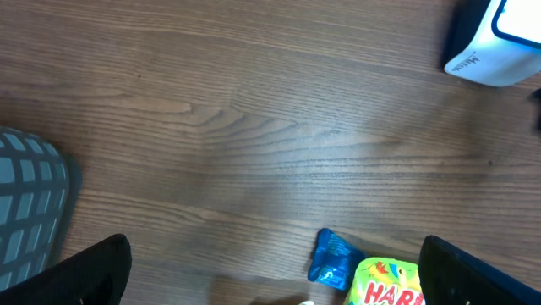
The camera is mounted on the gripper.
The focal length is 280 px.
In this image, the depth of the spot at pixel column 33, row 19 is roughly 0.34 m.
The picture puts the spot at pixel column 338, row 128 at a depth of 0.35 m.
In camera coordinates, the spot at pixel column 221, row 270 has a depth of 0.33 m.
The depth at the spot at pixel column 494, row 70 is 0.32 m.
Comparing how far the spot at pixel column 30, row 263 and the spot at pixel column 418, row 69 are from the camera, the nearer is the spot at pixel column 30, row 263.
The camera sees the spot at pixel column 497, row 202 at a depth of 0.35 m.
